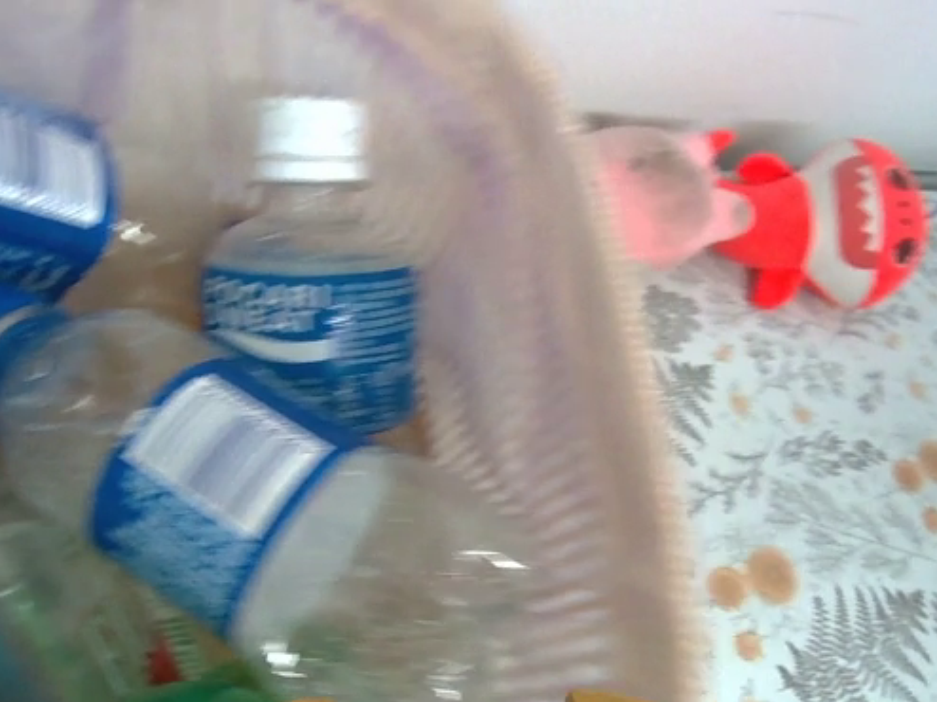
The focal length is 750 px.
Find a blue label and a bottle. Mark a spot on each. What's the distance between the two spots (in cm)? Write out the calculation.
Blue label: pixel (19, 207), depth ≈ 18.2 cm
Bottle: pixel (340, 558), depth ≈ 14.5 cm
Offset across the image ≈ 11.6 cm
Depth offset = 18.2 - 14.5 = 3.7 cm
Distance = √(offset across the image² + depth offset²) = √(11.6² + 3.7²) = 12.2 cm
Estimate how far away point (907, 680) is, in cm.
52.2
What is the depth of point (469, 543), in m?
0.147
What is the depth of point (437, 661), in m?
0.148
